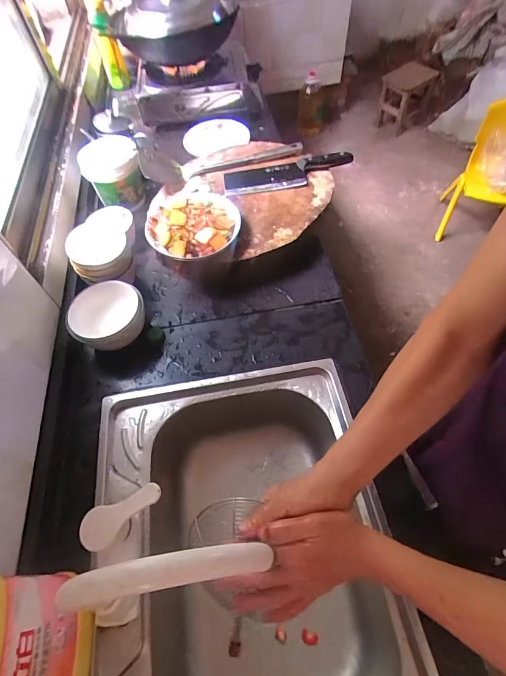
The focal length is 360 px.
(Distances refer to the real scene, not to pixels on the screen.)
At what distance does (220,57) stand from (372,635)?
137.0 cm

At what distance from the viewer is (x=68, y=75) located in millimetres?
1021

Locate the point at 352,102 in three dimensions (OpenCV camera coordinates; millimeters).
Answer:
(608, -1435, 2235)

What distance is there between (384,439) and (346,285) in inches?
55.26

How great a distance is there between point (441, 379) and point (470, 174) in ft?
5.253

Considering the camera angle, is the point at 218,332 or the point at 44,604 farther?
the point at 218,332

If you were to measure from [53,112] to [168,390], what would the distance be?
0.829 meters

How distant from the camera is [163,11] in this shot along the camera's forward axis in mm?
894

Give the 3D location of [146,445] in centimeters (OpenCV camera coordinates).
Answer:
(-17.7, 17.9, 59.7)

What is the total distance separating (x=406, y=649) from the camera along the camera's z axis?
1.534 ft

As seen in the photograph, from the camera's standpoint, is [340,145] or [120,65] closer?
[120,65]

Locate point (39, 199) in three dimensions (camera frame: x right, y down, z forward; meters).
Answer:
(-0.468, -0.303, 0.801)

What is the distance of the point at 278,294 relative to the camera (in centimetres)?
73.6

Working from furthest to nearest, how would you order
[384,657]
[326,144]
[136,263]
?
[326,144] → [136,263] → [384,657]

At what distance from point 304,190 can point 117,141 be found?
1.446ft

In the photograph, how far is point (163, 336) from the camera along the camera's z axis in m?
0.716

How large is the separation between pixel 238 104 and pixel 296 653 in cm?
129.7

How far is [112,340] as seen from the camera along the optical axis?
63.2 cm

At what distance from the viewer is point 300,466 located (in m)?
0.750

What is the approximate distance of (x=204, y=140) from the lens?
1062mm

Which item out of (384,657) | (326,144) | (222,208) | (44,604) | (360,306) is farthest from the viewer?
(326,144)

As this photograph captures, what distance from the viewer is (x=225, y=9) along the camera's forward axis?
0.931 m

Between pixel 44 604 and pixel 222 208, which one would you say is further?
pixel 222 208
